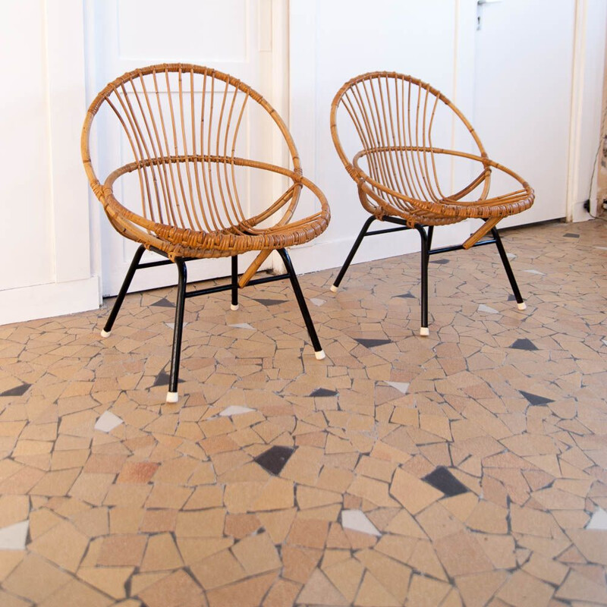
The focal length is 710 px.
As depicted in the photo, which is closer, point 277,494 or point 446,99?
point 277,494

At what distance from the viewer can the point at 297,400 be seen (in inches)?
70.2

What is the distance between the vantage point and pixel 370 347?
7.06 feet

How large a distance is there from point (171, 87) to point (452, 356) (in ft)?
4.50

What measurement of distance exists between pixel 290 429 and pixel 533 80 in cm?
283

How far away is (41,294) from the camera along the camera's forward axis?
7.71ft

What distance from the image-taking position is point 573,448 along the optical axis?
1.56 metres

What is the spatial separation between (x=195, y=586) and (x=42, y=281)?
1.51 metres

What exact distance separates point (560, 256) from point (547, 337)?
1.17m

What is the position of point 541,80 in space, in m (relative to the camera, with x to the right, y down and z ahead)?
(1.26, -1.18, 3.76)

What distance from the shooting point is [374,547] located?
123 cm

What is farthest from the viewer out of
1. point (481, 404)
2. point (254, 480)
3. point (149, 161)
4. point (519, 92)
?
point (519, 92)

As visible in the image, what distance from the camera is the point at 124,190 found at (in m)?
2.53

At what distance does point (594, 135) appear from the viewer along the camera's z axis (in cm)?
406

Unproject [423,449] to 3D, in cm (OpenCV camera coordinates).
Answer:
(26, 32, 155)

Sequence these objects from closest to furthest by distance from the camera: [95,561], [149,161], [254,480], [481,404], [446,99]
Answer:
[95,561], [254,480], [481,404], [149,161], [446,99]

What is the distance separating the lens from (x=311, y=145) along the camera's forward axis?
9.32 ft

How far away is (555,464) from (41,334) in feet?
5.11

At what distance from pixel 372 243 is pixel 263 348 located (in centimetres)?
121

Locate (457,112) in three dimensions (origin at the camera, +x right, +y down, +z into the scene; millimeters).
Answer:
(567, -705, 2613)

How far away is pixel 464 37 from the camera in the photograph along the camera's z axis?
128 inches

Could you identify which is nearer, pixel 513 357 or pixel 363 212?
pixel 513 357

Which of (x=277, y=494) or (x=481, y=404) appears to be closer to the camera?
(x=277, y=494)
